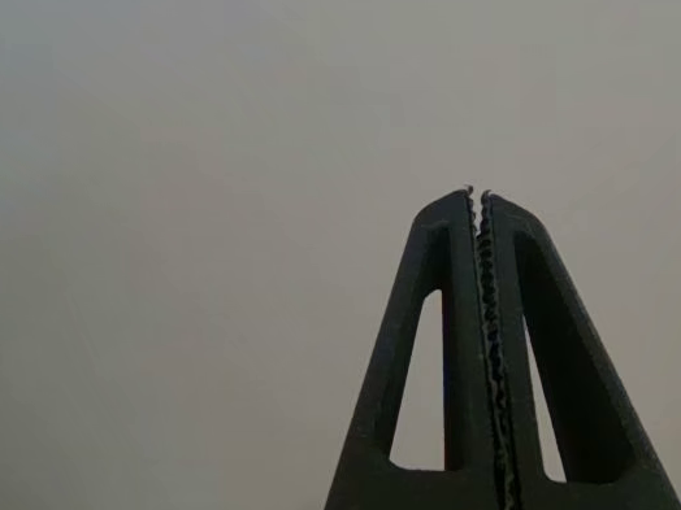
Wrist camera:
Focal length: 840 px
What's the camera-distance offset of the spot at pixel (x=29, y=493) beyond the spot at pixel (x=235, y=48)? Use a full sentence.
The distance from the camera to the spot at pixel (x=29, y=493) exceeds that to the spot at pixel (x=235, y=48) by 390 mm.

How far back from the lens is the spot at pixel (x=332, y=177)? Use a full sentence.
Seen from the camera, the spot at pixel (x=332, y=177) lies at a depth of 481 mm.

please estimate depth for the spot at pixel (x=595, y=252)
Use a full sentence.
Along the camera's viewing axis, the spot at pixel (x=595, y=252) is 500 mm out.

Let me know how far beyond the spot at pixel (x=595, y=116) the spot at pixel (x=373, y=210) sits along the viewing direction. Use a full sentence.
The camera's distance to the spot at pixel (x=373, y=210) is greater than its distance to the spot at pixel (x=595, y=116) by 71 mm.

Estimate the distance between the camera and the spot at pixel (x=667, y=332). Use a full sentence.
The range from the camera to the spot at pixel (x=667, y=332) is 549 mm.

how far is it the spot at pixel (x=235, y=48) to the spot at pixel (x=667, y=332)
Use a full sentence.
The 3D distance between the spot at pixel (x=235, y=48) and the spot at pixel (x=667, y=332) comes to 337 mm.

